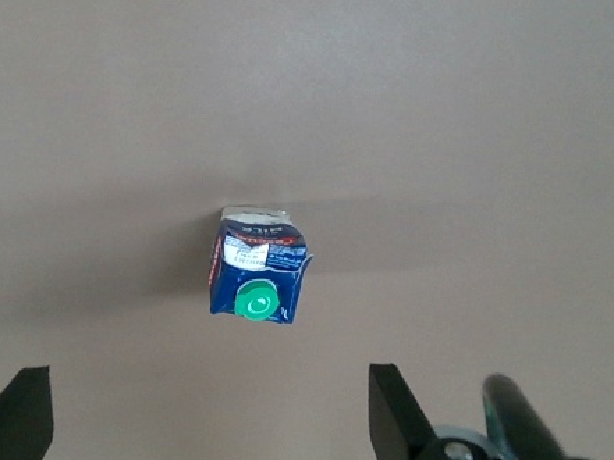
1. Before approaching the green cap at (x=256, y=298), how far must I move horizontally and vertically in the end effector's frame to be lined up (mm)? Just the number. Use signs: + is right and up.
[22, -60]
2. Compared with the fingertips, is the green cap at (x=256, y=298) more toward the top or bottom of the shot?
top
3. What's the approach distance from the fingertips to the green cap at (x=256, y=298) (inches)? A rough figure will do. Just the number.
10
